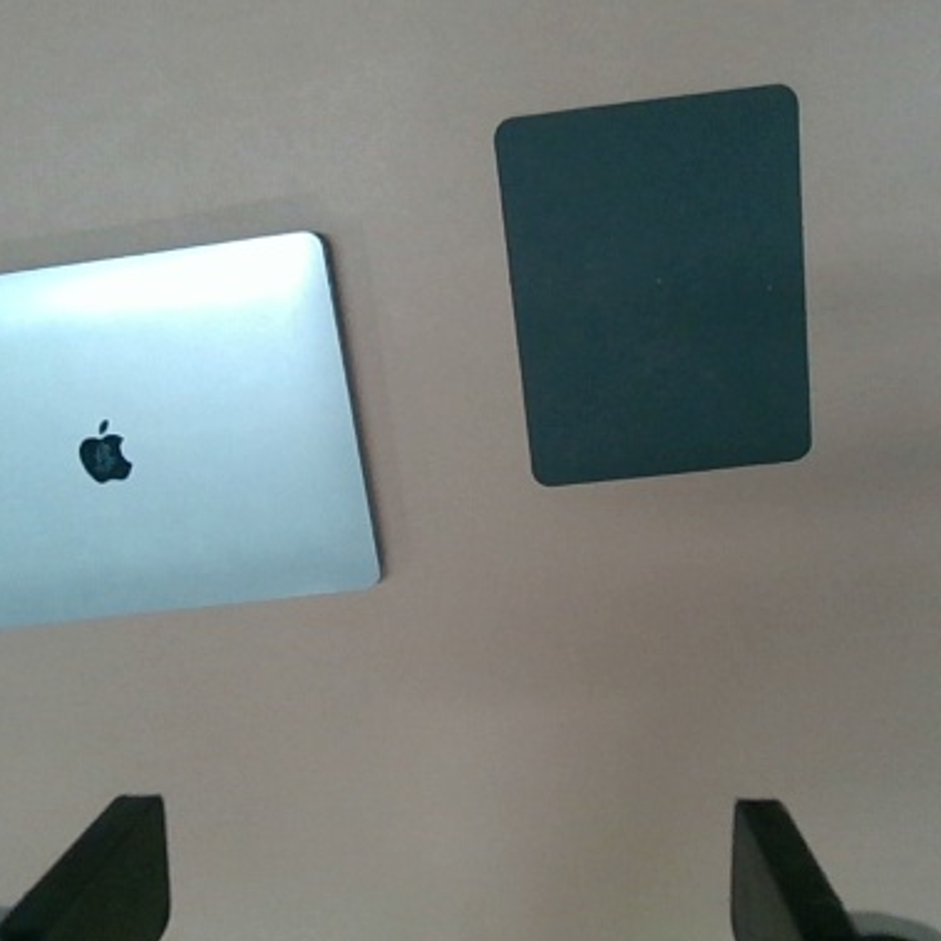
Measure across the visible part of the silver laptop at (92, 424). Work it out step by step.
Physical span ≈ 21.1 cm
Opposite edges: (70, 267), (119, 614)
Span in pixels = √((119 - 70)² + (614 - 267)²) = 350 px
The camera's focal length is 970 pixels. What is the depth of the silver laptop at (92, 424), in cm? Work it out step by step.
Depth = focal length · physical span / span in pixels = 970 · 21.1 / 350 = 58.5 cm
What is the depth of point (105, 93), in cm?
52.4
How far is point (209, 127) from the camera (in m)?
0.528
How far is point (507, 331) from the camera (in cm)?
55.3
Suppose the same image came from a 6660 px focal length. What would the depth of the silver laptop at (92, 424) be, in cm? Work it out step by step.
Depth = focal length · physical span / span in pixels = 6660 · 21.1 / 350 = 401.5 cm
